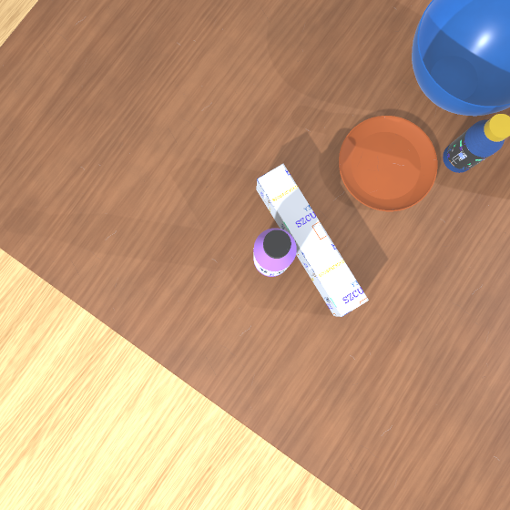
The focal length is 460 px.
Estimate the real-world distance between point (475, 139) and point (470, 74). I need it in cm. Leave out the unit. 16.3
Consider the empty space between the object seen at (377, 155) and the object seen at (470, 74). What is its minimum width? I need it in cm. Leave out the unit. 3.6
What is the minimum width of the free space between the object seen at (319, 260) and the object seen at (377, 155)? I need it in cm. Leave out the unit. 6.7
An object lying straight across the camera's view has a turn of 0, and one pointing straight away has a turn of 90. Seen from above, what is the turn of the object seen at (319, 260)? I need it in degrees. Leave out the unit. 59
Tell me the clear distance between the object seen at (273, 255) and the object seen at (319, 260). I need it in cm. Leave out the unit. 0.7
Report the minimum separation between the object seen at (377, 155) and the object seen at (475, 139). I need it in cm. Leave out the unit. 1.4
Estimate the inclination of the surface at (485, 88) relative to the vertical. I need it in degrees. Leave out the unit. 49
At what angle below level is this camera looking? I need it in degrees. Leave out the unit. 83
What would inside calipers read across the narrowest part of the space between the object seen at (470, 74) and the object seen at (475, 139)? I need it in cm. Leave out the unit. 1.0
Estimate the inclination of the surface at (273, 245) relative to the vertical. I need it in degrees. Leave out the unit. 90
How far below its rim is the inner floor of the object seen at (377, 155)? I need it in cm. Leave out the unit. 1.0
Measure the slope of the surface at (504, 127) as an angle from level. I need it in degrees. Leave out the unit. 0
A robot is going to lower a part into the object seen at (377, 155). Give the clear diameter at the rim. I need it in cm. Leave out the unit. 13.6
